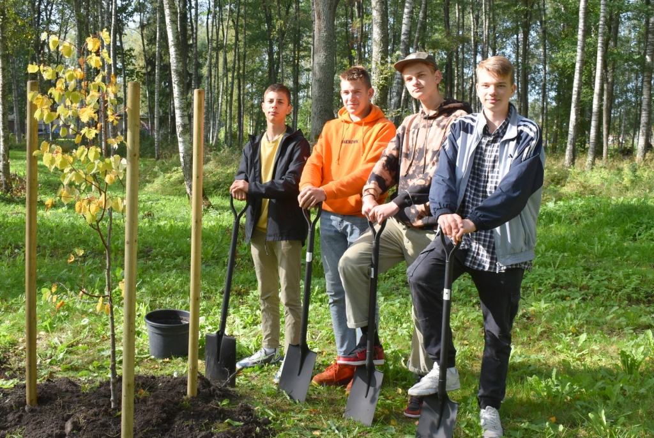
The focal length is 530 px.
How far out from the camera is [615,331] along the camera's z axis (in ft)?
16.3

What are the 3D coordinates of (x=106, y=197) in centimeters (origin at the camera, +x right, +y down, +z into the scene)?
(-119, -12, 287)

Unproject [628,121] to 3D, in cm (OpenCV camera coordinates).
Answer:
(3115, -1004, 5528)

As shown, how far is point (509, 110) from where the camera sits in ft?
10.3

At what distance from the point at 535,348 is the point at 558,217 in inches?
236

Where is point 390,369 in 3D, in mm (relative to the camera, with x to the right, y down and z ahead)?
(483, 1141, 4062)

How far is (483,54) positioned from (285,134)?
2166 cm

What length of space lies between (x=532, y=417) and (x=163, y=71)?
3537 cm

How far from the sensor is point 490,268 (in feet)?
9.94

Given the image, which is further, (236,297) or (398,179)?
(236,297)

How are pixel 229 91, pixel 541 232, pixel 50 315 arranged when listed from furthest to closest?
1. pixel 229 91
2. pixel 541 232
3. pixel 50 315

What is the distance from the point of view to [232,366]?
152 inches

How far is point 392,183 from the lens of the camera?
361 centimetres

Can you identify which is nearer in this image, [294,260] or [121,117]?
[121,117]

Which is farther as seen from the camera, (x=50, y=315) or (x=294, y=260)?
(x=50, y=315)

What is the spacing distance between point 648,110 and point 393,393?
18.7 meters

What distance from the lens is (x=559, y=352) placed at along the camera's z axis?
176 inches

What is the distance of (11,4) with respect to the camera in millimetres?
13477

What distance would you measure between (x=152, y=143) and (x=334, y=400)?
28.9 meters

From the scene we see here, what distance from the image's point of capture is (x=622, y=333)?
4883 millimetres

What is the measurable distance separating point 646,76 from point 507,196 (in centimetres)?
1958

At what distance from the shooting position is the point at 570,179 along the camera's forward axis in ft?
44.4

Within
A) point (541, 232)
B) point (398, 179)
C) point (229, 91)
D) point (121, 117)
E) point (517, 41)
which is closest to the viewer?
point (121, 117)
